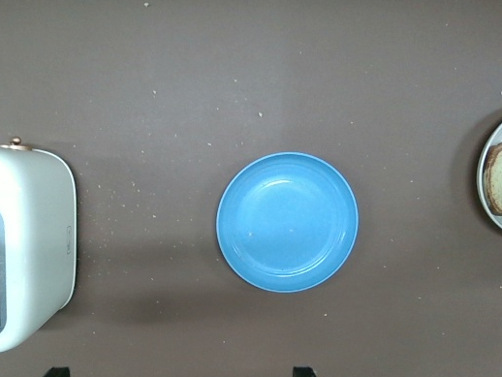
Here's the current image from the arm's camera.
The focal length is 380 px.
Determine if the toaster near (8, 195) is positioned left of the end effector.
yes
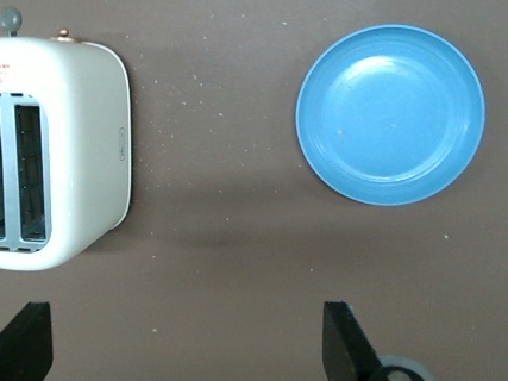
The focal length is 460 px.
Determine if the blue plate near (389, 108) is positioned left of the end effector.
no
